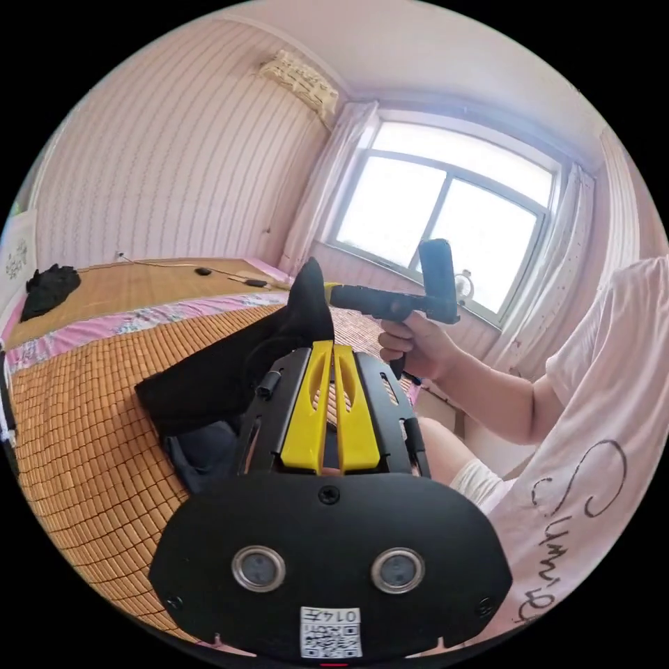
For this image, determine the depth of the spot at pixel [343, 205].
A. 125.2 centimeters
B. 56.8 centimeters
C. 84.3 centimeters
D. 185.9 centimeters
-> D.
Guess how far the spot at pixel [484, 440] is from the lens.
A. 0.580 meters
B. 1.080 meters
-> B.
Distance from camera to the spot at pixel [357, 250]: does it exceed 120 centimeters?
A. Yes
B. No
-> A.
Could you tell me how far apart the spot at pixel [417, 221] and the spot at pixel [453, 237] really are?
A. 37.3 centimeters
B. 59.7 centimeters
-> A.
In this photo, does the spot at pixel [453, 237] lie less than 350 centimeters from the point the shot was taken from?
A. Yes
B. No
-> A.
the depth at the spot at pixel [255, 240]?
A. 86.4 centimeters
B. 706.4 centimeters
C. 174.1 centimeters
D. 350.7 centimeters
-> C.
